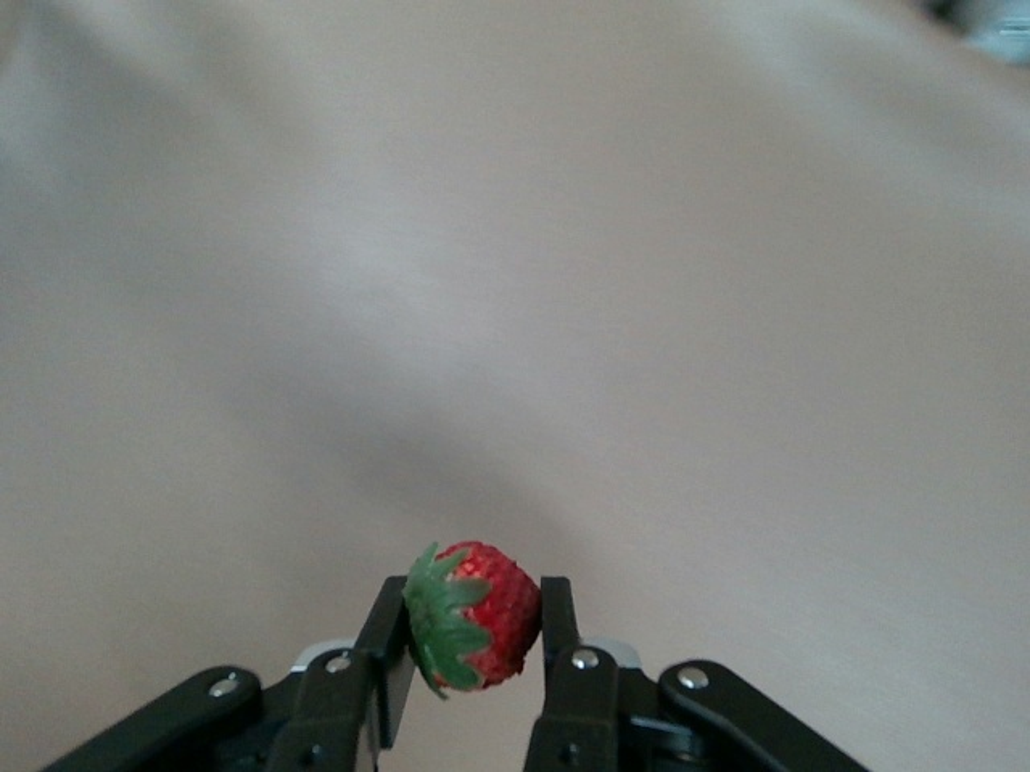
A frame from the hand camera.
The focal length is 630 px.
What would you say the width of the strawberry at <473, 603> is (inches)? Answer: 1.2 in
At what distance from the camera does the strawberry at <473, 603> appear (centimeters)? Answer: 13.4 cm
